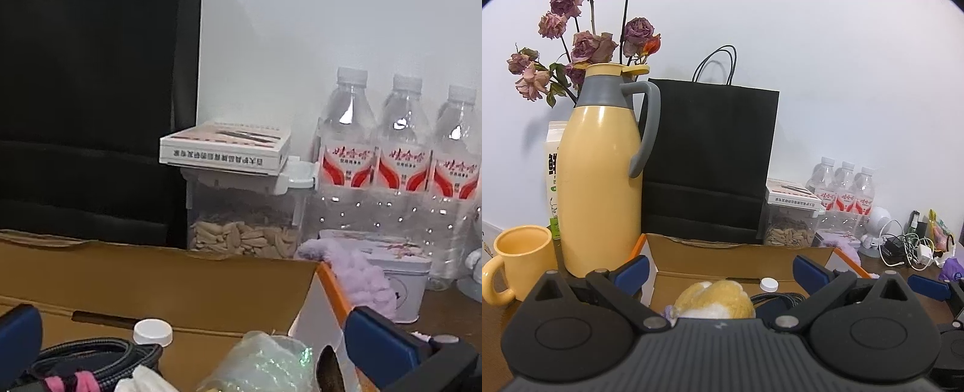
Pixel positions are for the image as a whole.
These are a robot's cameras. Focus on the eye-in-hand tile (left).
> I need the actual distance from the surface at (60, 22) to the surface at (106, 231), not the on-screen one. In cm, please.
About 21.2 cm, straight-line.
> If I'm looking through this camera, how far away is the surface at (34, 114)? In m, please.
The depth is 0.430 m.
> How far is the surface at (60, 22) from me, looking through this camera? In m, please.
0.411 m or so.
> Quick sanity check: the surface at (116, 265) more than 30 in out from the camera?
no
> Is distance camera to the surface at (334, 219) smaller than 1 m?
yes
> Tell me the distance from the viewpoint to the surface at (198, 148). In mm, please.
The depth is 369 mm.
